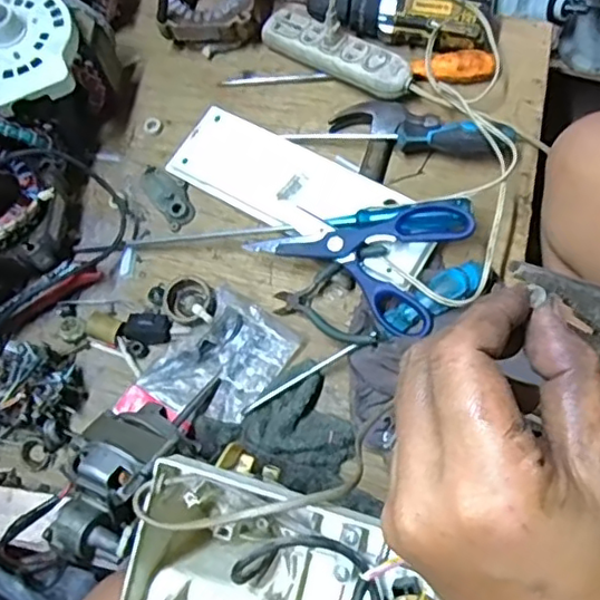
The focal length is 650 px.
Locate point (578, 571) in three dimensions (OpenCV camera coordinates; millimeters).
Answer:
(74, 73, 170)

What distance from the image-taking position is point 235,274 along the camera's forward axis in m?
0.641

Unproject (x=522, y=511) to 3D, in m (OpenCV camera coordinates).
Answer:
(0.056, 0.054, 0.162)

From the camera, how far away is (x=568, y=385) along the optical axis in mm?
195

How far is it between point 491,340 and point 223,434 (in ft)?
1.385

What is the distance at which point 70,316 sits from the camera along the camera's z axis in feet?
2.066

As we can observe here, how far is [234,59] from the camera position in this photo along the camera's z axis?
73.7cm

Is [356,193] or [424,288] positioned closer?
[424,288]

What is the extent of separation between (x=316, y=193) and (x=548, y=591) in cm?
50.3

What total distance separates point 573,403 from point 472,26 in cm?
57.5

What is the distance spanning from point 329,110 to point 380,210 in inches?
6.52

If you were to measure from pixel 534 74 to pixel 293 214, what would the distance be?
323 mm

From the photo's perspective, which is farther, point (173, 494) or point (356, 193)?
point (356, 193)

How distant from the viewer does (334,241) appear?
590 millimetres

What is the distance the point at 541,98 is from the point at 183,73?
0.393m

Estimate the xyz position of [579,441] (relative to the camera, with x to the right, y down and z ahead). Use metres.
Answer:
(0.083, 0.042, 0.189)

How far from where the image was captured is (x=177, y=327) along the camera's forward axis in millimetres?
622

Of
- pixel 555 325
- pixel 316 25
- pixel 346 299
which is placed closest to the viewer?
pixel 555 325

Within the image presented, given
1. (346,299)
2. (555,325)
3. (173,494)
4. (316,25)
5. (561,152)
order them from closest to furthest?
(555,325) → (173,494) → (561,152) → (346,299) → (316,25)

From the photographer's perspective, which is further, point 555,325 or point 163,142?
point 163,142

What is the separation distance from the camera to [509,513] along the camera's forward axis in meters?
0.162

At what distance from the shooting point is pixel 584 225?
0.538m

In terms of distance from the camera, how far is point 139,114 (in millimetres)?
718
